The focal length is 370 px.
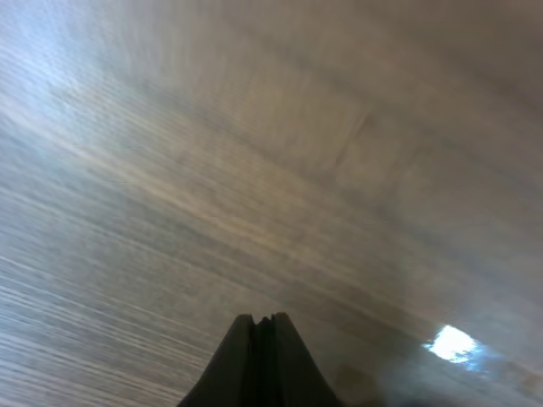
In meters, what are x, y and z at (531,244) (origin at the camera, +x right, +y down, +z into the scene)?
(0.167, 0.027, 0.237)

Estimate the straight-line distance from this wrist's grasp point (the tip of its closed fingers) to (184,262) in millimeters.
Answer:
107

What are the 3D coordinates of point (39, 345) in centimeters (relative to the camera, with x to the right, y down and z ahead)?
(-11.7, 7.1, 18.0)

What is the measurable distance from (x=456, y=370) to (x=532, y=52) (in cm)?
20.5

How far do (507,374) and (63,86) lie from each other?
0.311 meters

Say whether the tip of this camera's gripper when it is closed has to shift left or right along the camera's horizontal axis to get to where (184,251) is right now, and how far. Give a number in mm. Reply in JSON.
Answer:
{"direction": "left", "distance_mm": 43}

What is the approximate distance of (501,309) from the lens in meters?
0.235

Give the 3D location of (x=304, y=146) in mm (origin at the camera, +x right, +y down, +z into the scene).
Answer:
(18, -32, 203)

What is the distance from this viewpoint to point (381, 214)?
215 mm

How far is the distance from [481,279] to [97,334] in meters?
0.226

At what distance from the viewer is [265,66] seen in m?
0.197

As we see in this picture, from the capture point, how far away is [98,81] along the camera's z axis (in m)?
0.180

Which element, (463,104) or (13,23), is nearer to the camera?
(13,23)

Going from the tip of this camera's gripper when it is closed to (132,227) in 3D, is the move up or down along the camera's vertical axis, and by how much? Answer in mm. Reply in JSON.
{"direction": "up", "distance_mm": 21}

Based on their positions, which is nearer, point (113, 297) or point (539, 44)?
point (113, 297)

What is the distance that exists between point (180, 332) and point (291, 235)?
0.079 meters

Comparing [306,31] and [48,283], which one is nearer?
[48,283]

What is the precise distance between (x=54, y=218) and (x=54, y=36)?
0.089 metres

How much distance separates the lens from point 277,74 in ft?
0.652

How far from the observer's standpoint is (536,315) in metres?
0.240

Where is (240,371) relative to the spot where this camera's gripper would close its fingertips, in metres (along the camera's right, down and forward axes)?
(-0.003, -0.004, -0.031)

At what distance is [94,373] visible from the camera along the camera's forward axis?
186 mm

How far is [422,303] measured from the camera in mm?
223

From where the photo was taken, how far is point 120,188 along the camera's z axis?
0.185 m

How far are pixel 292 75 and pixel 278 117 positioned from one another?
0.024m
